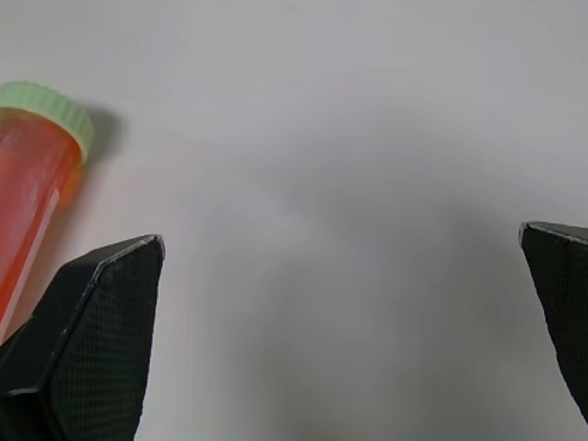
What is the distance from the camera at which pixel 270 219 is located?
0.175 metres

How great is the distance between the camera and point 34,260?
173mm

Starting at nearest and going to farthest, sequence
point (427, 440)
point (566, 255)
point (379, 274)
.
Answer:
1. point (566, 255)
2. point (427, 440)
3. point (379, 274)

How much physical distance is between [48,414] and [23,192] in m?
0.125

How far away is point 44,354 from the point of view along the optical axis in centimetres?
6.2

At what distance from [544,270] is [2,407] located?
0.269ft

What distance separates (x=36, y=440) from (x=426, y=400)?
101 mm

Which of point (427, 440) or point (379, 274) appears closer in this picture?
point (427, 440)

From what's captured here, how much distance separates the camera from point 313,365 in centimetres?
14.6

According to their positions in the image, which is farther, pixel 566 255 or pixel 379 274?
pixel 379 274

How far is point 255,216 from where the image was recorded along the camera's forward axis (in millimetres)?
176

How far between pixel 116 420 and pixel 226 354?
0.071 metres

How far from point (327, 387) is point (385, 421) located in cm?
1.7

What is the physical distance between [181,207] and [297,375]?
2.69 inches

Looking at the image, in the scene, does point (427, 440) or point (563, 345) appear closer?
point (563, 345)

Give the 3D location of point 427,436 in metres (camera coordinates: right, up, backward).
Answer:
(0.032, -0.052, -0.133)

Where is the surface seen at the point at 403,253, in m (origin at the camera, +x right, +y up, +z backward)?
(0.033, -0.010, -0.165)

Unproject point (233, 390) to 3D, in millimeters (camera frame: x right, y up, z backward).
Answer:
(-15, -43, -139)

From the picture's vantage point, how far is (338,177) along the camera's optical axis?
0.184m

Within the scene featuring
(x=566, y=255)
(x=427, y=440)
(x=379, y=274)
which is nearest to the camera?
(x=566, y=255)

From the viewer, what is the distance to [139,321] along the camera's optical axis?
8.7 cm

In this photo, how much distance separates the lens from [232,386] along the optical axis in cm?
13.9

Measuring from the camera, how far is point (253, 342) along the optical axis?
148 mm
